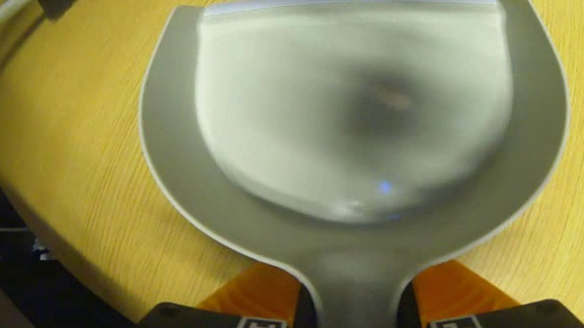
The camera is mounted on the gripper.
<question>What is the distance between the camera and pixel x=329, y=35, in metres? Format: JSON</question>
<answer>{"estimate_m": 0.164}</answer>
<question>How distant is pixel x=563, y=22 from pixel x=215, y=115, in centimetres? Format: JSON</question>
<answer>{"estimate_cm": 24.4}</answer>
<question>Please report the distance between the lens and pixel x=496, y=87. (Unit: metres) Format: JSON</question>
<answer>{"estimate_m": 0.141}</answer>
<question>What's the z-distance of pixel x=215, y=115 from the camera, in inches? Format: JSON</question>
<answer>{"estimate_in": 7.1}</answer>
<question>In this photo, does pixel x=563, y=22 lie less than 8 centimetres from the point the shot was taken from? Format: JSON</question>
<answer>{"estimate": false}</answer>
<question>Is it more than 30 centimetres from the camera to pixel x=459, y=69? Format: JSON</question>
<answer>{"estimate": false}</answer>
